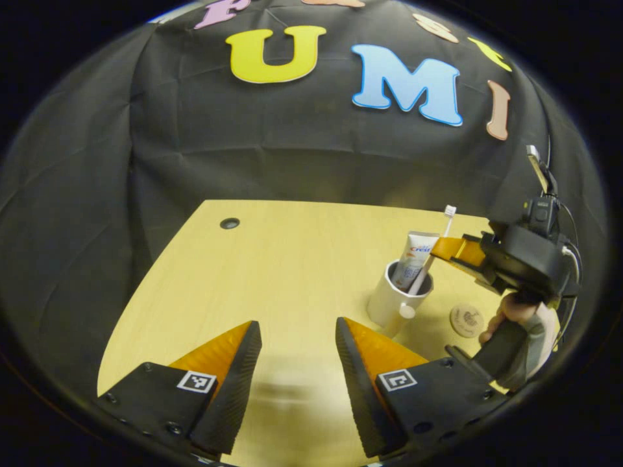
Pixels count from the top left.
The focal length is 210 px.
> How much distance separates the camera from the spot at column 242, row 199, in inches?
about 31.8 in
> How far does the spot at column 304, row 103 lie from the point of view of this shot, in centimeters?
about 57.5 cm
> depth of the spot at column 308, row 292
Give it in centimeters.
about 39.6 cm
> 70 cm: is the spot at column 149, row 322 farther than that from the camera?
no
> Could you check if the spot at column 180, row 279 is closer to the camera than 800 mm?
yes
